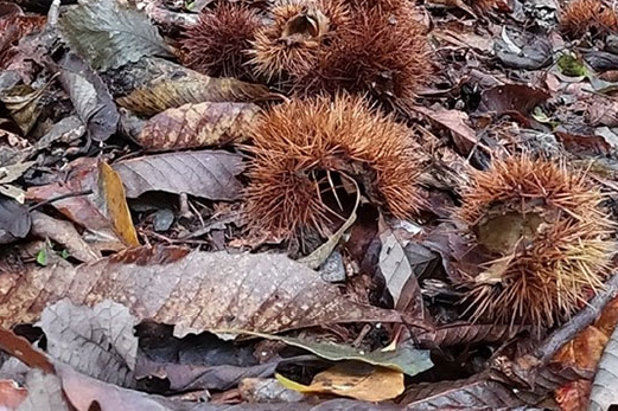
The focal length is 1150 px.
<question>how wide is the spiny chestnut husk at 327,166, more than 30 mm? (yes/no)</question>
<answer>yes</answer>
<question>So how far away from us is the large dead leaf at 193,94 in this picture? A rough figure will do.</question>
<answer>555 mm</answer>
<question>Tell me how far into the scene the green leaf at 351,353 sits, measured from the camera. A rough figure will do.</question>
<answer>414 mm</answer>
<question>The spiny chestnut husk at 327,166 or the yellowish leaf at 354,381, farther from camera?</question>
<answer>the spiny chestnut husk</answer>
